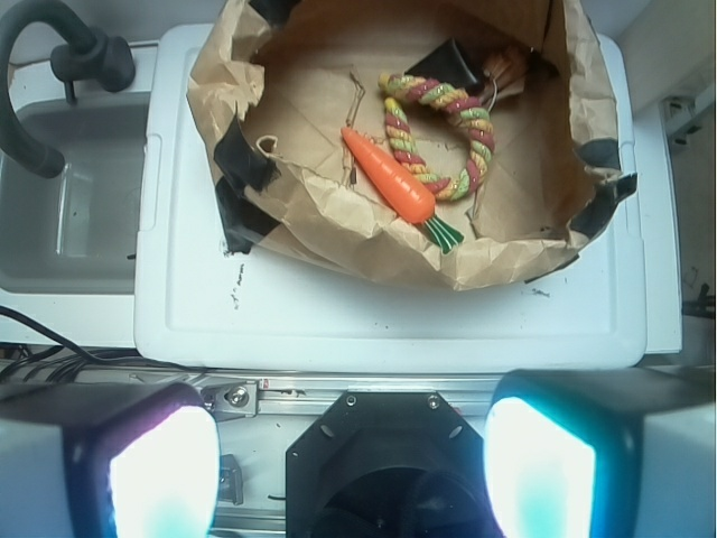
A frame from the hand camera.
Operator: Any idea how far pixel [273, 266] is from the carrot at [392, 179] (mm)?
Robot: About 112 mm apart.
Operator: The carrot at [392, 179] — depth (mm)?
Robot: 282 mm from the camera.
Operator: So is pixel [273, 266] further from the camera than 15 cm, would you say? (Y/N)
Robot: Y
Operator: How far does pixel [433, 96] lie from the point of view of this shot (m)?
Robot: 0.266 m from the camera.
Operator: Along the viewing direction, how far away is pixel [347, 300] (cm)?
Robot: It's 28.3 cm away.
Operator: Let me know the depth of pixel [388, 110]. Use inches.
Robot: Close to 11.6 in.
